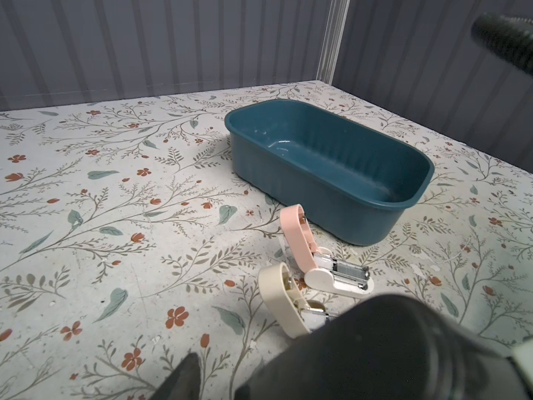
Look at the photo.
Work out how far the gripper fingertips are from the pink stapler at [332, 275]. 13.1 cm
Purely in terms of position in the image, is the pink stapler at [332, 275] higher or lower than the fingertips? higher
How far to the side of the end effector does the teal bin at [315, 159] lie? right by 5.3 cm
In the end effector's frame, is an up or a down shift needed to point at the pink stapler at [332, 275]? down
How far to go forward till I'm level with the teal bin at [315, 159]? 33.7 cm
